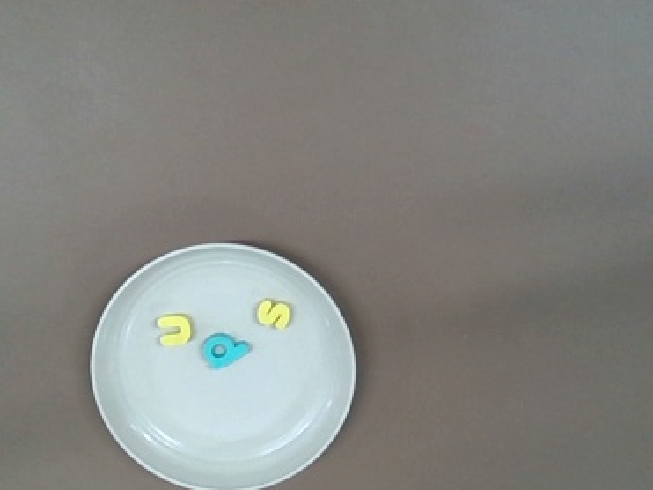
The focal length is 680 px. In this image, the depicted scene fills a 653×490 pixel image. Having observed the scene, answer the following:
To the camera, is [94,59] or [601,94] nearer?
[94,59]

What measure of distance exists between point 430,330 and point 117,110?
0.285 metres

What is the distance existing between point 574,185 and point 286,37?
0.771ft

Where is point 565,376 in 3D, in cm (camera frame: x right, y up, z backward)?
(18.6, -10.3, -54.3)

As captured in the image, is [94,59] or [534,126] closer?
[94,59]

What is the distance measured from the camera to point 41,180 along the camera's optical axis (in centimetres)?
48.7

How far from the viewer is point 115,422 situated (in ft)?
1.660

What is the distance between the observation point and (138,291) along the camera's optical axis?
49.6 cm

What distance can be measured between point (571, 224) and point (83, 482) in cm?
43.2

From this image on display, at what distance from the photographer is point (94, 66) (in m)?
0.476

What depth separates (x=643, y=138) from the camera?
514mm

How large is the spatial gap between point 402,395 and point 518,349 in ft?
0.315

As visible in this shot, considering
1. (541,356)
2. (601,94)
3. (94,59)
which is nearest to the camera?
(94,59)

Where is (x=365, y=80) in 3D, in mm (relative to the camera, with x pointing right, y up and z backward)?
(26, 116, -492)

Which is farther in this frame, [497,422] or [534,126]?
[497,422]

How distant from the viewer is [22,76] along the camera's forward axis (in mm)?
473

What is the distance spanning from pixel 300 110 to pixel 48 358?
27.0cm

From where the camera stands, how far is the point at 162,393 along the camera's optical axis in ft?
1.705

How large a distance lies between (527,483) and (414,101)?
12.54 inches

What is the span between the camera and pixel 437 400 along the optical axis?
0.539 m

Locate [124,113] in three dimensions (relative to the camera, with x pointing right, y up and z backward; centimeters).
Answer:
(-14.5, 9.4, -48.3)

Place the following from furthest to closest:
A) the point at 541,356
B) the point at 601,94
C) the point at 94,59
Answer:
the point at 541,356 > the point at 601,94 > the point at 94,59

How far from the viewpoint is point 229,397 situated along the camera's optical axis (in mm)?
524
